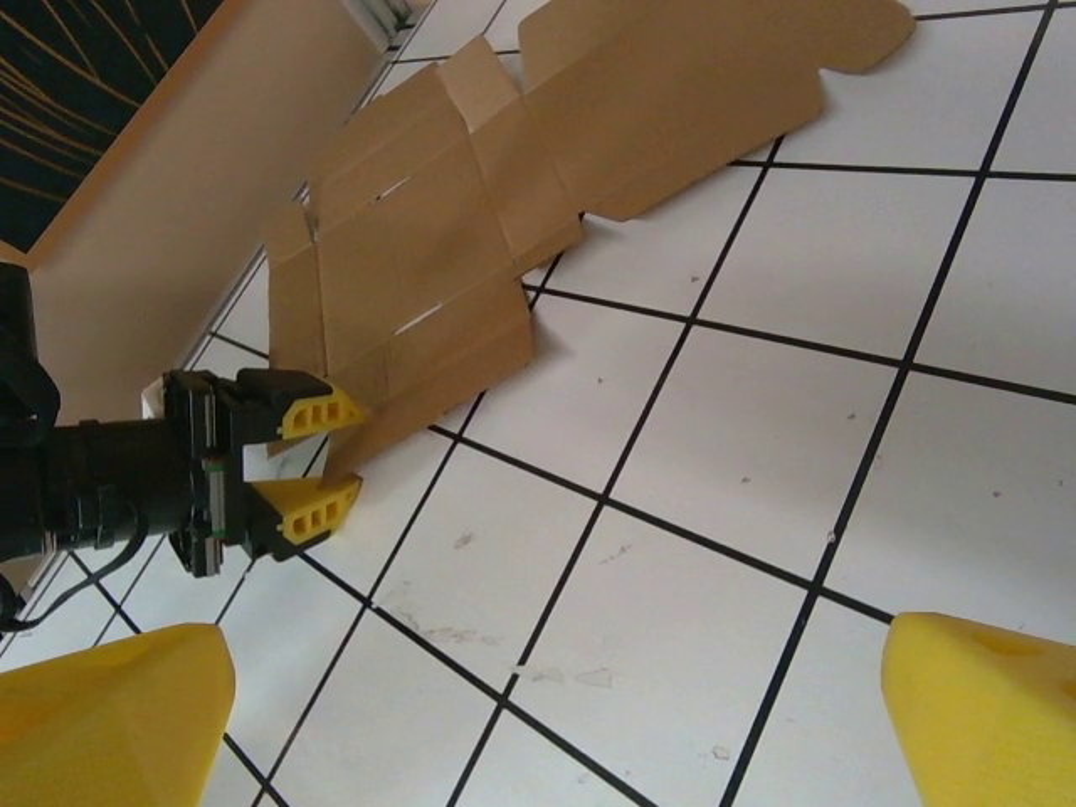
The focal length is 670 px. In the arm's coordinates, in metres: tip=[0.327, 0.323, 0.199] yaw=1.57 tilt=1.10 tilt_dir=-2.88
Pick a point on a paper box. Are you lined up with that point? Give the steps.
Paper box: at (506, 187)
Spot straight below the gripper: (793, 760)
Error right in the image ≈ -0.111 m
Error up in the image ≈ 0.349 m
Image right, in the arm's axes = (cos(yaw), sin(yaw)) = (cos(1.57), sin(1.57)) = (0.001, 1.000)
Image up, in the arm's axes = (-sin(yaw), cos(yaw)) = (-1.000, 0.001)
Move = error right × image right + error up × image up = -0.111 × (0.001, 1.000) + 0.349 × (-1.000, 0.001) = (-0.349, -0.111) m
Target = tip + move = (0.327, 0.323) + (-0.349, -0.111) = (-0.022, 0.212) m
Distance to move = √((-0.349)² + (-0.111)²) = 0.366 m
Lined up (within 0.02 m)? 0.366 ≥ 0.02, so no
